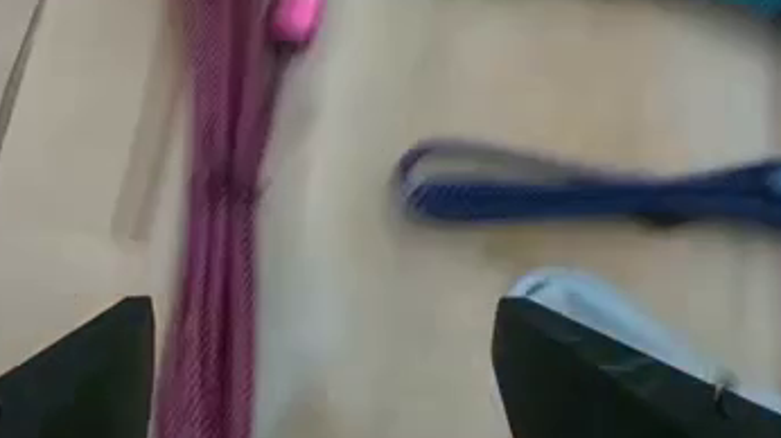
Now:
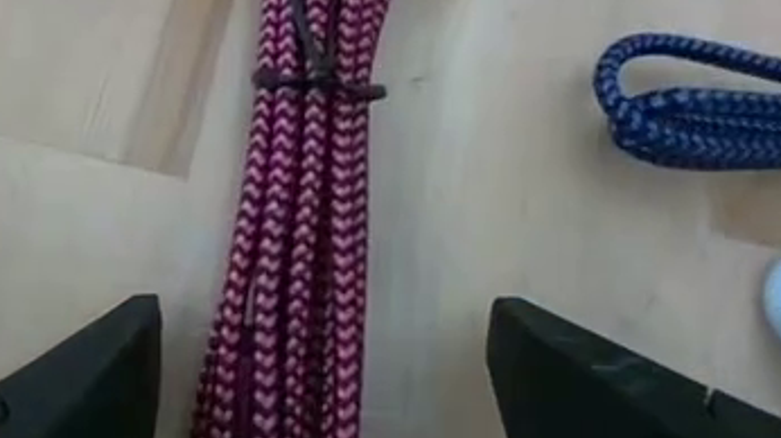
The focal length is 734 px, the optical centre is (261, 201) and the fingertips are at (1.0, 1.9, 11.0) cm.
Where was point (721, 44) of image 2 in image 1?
[483, 142]
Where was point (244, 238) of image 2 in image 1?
[183, 283]
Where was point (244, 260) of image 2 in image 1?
[183, 297]
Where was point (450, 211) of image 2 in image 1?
[313, 259]
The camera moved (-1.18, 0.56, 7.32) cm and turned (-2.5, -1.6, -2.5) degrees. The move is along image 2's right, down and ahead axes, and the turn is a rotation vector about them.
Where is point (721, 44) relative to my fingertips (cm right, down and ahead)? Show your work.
Same point in image 1: (483, 142)
Lens distortion: small
Corrected for the turn = (483, 142) rotated by (2.5, 1.6, 2.5) degrees = (510, 119)
Parallax in x = 510 − 721 = -211 px
Pixels from centre = 510 − 261 = 249 px
Depth = (focal length × move right − pixels from centre × move ahead) / parallax = (734 × (-1.18) − 249 × 7.32) / (-211) = (-866.12 − 1822.68) / (-211) = -2688.8 / (-211) = 12.7 cm
Right of the camera ≈ 8.1 cm
Down from the camera ≈ -2.8 cm
Offset = (right, down, depth) − fingertips = (8.1, -2.8, 12.7) − (1.0, 1.9, 11.0) = (7.1, -4.7, 1.7) cm
Between the fingers? no
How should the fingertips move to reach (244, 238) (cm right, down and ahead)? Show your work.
Same point in image 1: (183, 283)
Lens distortion: small
Corrected for the turn = (183, 283) rotated by (2.5, 1.6, 2.5) degrees = (201, 248)
Parallax in x = 201 − 244 = -43 px
Pixels from centre = 201 − 261 = -60 px
Depth = (focal length × move right − pixels from centre × move ahead) / parallax = (734 × (-1.18) − (-60) × 7.32) / (-43) = (-866.12 − (-439.2)) / (-43) = -426.92 / (-43) = 9.9 cm
Right of the camera = (x − centre x) × depth / focal length = (244 − 261) × 9.9 / 734 = -0.2 cm
Down from the camera = (y − centre y) × depth / focal length = (238 − 201) × 9.9 / 734 = 0.5 cm
Offset = (right, down, depth) − fingertips = (-0.2, 0.5, 9.9) − (1.0, 1.9, 11.0) = (-1.2, -1.4, -1.1) cm
Between the fingers? maybe
